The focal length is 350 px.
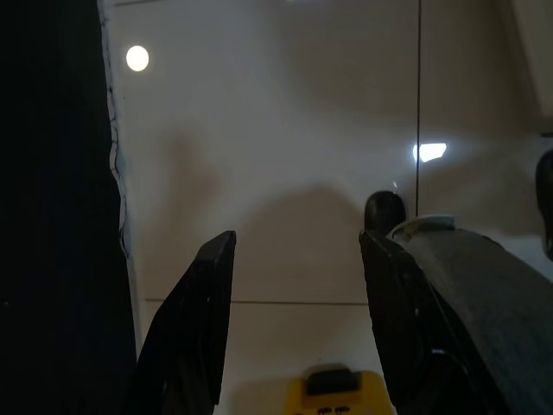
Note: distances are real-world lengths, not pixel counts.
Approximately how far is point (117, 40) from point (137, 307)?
1.468 ft

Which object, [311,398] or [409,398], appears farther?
[311,398]

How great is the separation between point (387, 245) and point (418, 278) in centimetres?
1.7

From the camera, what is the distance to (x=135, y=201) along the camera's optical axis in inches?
22.80

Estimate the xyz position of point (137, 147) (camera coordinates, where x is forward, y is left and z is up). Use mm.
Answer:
(568, 236, 99)

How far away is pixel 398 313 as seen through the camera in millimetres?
80

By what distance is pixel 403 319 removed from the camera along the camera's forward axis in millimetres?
77

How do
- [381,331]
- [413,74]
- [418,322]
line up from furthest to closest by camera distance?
[413,74]
[381,331]
[418,322]

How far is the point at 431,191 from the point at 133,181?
48.6 cm

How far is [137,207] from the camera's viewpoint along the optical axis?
581mm

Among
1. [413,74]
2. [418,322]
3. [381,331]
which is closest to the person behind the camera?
[418,322]

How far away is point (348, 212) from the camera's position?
1.826ft

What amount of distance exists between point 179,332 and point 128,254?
1.870ft

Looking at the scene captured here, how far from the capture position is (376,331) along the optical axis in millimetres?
97

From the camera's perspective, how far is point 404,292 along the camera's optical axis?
7.7 cm

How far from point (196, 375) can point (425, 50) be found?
55.2 centimetres

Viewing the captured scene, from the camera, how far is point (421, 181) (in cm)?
53.1

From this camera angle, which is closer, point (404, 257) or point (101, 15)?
point (404, 257)

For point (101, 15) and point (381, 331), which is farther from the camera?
point (101, 15)

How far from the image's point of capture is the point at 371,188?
546mm

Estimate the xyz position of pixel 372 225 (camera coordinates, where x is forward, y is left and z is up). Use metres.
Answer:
(0.518, -0.143, -0.028)

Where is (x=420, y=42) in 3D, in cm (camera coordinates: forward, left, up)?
(49.7, -20.8, 24.1)

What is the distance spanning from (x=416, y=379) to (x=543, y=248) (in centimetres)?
57.0
